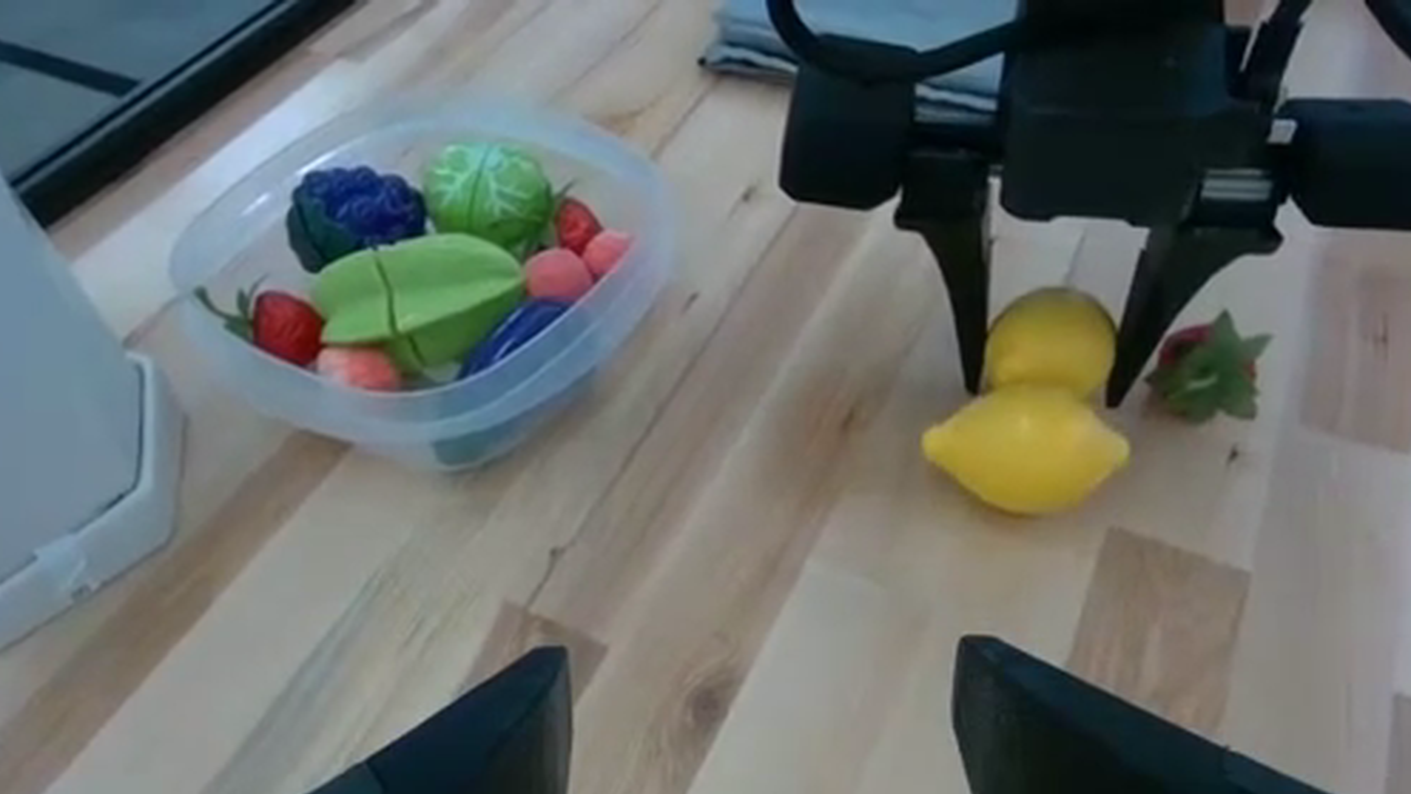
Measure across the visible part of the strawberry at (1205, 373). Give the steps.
Physical size ~ 3.9 cm
Edge pixels: (1196, 423), (1216, 316)
Size in pixels = sqrt((1216 - 1196)**2 + (423 - 316)**2) = 109 px
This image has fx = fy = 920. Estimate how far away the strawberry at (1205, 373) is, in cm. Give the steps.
Depth = focal length * physical size / size in pixels = 920 * 3.9 / 109 = 32.9 cm
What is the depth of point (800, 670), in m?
0.290
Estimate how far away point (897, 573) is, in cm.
30.9
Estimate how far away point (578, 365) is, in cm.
31.7
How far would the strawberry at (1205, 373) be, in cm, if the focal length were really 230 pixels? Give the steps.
Depth = focal length * physical size / size in pixels = 230 * 3.9 / 109 = 8.2 cm
